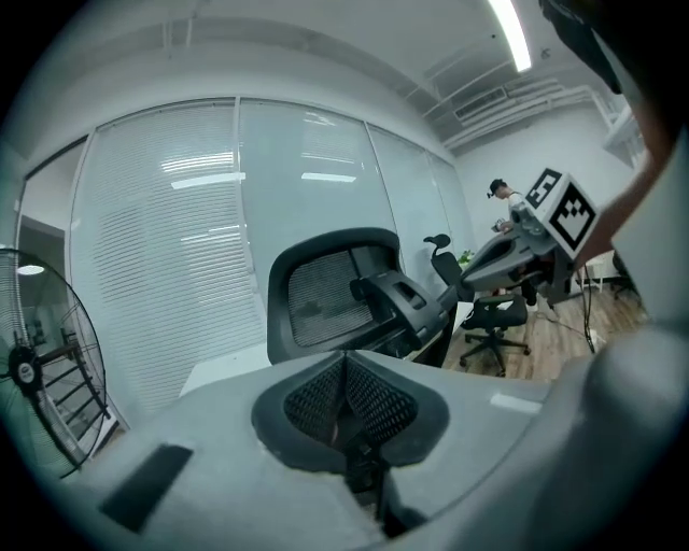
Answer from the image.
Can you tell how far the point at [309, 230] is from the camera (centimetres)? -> 89.2 cm.
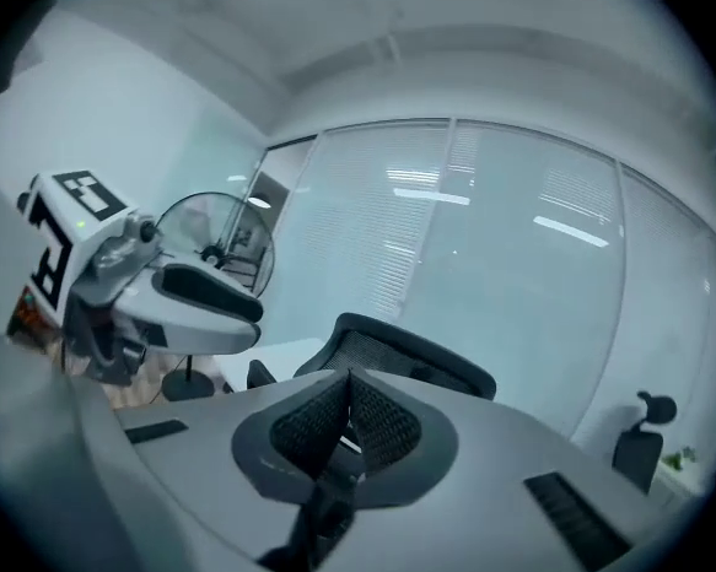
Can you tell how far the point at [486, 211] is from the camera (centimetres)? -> 74.9 cm.
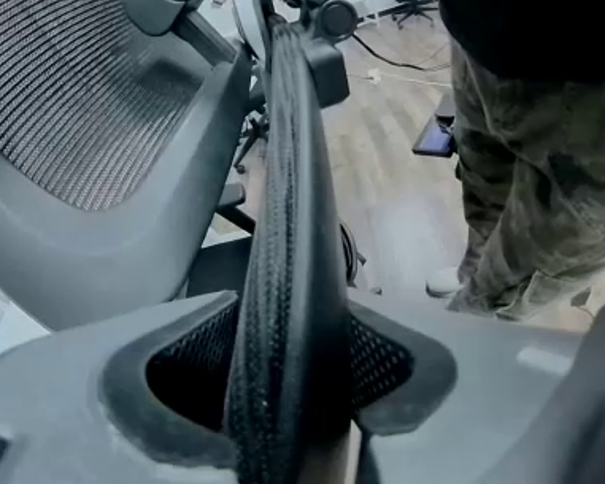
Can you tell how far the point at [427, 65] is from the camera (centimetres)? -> 151.1 cm.
